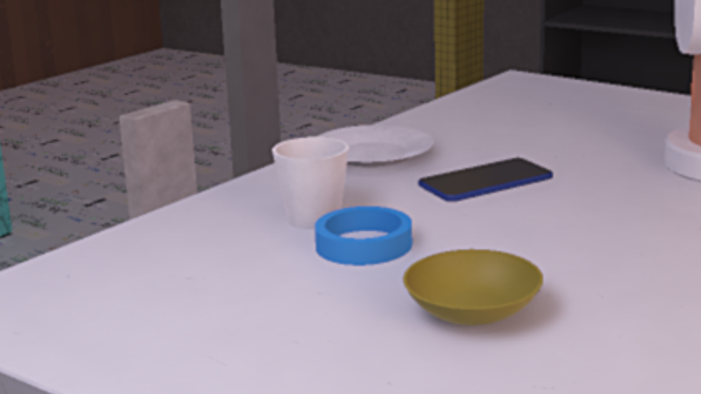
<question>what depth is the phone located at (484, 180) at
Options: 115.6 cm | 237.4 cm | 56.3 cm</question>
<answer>115.6 cm</answer>
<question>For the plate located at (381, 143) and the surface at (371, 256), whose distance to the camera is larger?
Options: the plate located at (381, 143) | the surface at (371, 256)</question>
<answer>the plate located at (381, 143)</answer>
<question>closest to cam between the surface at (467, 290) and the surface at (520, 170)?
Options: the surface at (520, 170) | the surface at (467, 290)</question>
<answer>the surface at (467, 290)</answer>
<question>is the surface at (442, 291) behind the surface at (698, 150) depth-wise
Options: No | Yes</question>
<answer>No</answer>
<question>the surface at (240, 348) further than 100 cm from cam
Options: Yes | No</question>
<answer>No</answer>
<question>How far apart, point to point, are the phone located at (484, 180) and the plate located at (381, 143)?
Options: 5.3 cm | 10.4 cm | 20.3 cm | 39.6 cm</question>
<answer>20.3 cm</answer>
